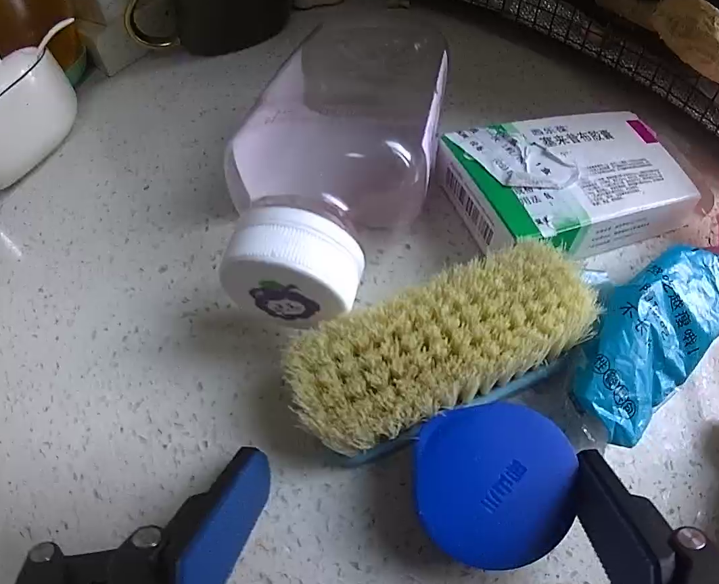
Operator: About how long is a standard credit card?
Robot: About 8.6 centimetres
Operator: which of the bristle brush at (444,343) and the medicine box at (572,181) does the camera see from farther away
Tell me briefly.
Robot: The medicine box, by depth.
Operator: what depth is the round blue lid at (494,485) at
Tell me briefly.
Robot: Estimated at 87 millimetres.
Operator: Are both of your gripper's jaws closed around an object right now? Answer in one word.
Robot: No
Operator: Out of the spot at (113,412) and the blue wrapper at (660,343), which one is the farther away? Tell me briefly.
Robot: The spot at (113,412), it's more distant.
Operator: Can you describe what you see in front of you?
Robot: I see a pale speckled countertop with a clear plastic bottle lying on its side, a scrubbing brush with its bristles facing up, and a white and green box with Chinese writing. A round blue lid and a shiny blue wrapper are nearby. Part of a white pot, a dark mug and a wire rack show along the top edge.
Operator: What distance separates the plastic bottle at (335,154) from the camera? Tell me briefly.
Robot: 111 millimetres, roughly.
